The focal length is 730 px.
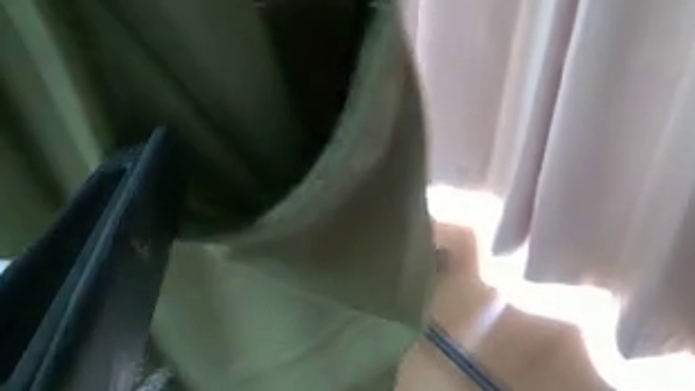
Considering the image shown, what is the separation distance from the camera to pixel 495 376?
1049 mm

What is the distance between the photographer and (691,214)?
77.5 centimetres

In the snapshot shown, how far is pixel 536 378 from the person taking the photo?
3.409 ft

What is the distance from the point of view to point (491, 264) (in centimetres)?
111.6
